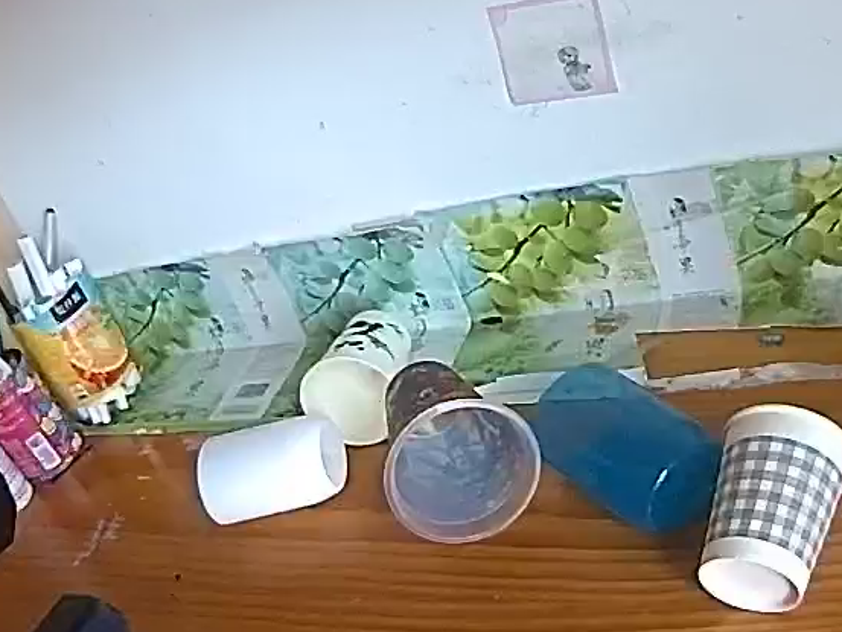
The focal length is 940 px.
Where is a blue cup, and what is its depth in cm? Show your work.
Location: (623, 463)
Endpoints: (591, 503), (660, 401)
Apparent span = √((660 - 591)² + (503 - 401)²) = 123 px
Physical span ≈ 6.8 cm
Distance from the camera = focal length × physical span / apparent span = 940 × 6.8 / 123 = 52.0 cm
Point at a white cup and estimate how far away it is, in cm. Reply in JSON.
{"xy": [273, 471], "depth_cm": 59.8}
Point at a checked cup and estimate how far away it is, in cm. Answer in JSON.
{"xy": [775, 509], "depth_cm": 43.1}
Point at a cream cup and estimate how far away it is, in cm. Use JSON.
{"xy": [349, 395], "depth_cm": 63.8}
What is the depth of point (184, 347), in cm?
85.2
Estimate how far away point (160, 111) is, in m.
0.688
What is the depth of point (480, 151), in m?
0.647
